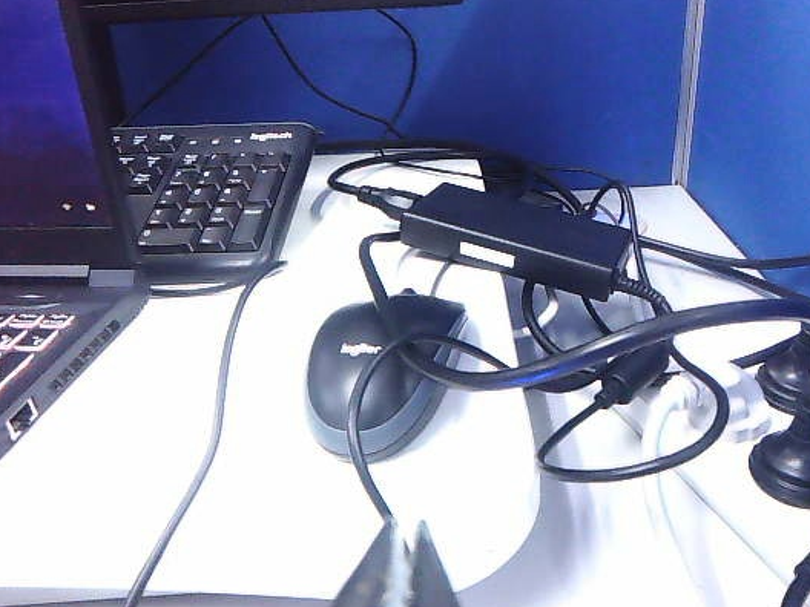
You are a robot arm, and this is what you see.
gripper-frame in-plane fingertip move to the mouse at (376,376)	left: 30 mm / down: 99 mm
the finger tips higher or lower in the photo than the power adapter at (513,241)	lower
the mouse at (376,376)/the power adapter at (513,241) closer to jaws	the mouse
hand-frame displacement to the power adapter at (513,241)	right: 28 mm / down: 117 mm / forward: 279 mm
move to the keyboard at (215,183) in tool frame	left: 165 mm / down: 117 mm / forward: 351 mm
